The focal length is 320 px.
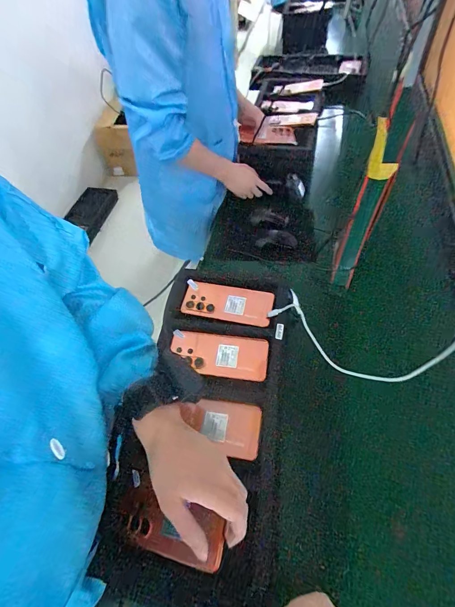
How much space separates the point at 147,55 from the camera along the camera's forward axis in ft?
1.92

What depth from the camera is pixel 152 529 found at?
15.53 inches

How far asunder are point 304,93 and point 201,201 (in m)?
0.59

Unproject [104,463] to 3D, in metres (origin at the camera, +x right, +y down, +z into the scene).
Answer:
(-0.142, 0.185, 0.365)

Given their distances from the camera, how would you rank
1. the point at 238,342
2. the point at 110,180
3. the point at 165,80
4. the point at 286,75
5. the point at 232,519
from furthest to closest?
the point at 110,180
the point at 286,75
the point at 165,80
the point at 238,342
the point at 232,519

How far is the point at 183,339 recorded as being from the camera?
56.3 cm

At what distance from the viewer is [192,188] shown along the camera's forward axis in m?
0.82

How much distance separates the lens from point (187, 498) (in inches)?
12.76

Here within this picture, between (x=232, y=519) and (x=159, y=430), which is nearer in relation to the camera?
(x=232, y=519)

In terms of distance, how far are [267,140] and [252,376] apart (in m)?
0.73

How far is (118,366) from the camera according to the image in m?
0.36

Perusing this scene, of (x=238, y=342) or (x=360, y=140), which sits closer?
(x=238, y=342)

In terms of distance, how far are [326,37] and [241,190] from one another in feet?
5.13

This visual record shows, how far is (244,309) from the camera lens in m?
0.59

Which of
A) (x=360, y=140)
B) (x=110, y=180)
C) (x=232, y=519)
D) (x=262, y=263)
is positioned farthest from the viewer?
(x=110, y=180)

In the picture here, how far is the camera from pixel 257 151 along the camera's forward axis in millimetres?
935

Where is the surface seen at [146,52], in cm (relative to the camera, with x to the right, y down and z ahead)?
(-14.9, -46.4, 58.4)

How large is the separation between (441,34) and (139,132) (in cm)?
57.6

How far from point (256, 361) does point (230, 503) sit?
0.24 meters

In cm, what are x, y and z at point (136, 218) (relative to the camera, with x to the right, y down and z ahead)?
(-64.7, -60.6, 224.6)

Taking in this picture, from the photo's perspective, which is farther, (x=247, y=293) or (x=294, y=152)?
(x=294, y=152)

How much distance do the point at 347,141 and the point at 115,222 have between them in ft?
5.51

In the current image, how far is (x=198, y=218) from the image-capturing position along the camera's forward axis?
2.860ft
